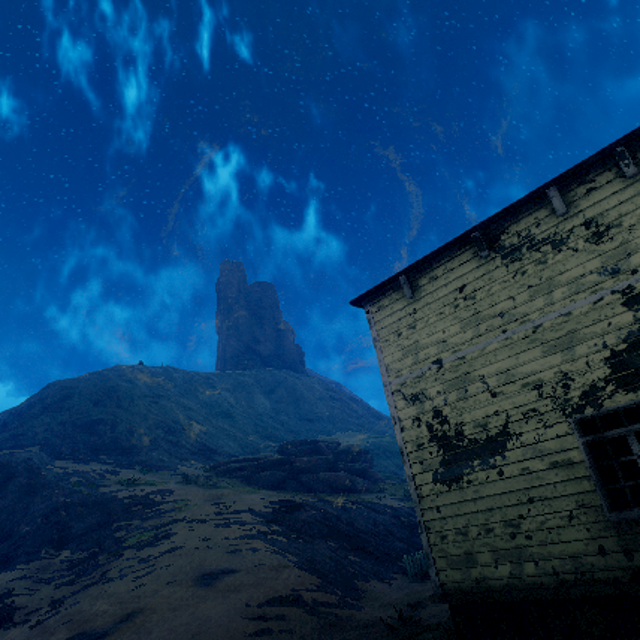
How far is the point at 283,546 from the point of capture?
740 inches

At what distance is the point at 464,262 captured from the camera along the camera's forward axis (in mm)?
9447

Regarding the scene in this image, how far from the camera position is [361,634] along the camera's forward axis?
11.4 metres

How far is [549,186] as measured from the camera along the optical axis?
826 cm

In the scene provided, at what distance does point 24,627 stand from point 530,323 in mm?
17813

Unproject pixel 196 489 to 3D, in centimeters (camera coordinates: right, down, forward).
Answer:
(-702, 966, 2694)

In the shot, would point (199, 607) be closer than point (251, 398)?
Yes

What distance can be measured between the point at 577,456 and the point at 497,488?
4.81 ft

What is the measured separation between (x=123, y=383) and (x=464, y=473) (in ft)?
155

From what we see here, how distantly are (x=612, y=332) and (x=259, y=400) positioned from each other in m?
64.6

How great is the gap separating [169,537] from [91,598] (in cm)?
420

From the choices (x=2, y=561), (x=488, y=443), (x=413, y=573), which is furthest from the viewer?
(x=2, y=561)

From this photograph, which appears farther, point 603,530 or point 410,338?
point 410,338

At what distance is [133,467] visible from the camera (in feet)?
114

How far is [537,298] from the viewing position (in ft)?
27.3

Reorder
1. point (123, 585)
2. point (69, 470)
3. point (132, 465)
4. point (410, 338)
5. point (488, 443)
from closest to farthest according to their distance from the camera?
1. point (488, 443)
2. point (410, 338)
3. point (123, 585)
4. point (69, 470)
5. point (132, 465)

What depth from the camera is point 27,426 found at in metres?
41.0

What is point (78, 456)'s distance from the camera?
3555 cm

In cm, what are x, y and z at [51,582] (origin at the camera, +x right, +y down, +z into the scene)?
(-1054, 1031, 1853)

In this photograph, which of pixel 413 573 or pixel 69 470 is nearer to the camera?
pixel 413 573

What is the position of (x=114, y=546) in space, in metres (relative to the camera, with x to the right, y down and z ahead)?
(-8.88, 9.80, 20.43)

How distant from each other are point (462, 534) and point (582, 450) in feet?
8.62

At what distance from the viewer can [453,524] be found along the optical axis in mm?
8724
